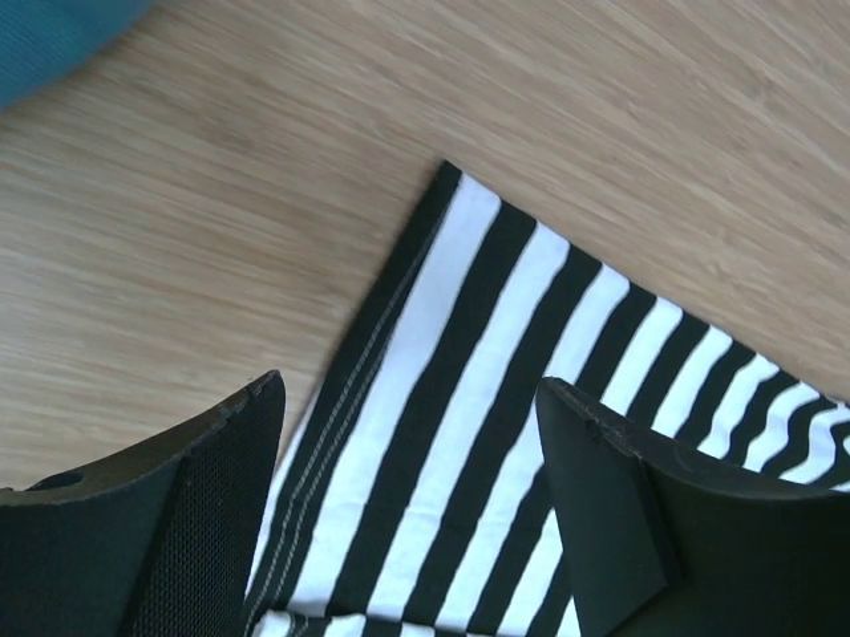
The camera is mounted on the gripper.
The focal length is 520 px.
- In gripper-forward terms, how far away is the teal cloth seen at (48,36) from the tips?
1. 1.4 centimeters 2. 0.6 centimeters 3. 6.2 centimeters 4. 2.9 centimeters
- 3
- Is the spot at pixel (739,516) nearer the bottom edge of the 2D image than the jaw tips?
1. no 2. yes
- 2
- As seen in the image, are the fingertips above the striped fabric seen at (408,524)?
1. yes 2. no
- 1
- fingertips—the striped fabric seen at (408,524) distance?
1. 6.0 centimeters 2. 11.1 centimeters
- 2
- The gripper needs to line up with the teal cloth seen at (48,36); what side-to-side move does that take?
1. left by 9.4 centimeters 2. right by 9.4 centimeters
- 1
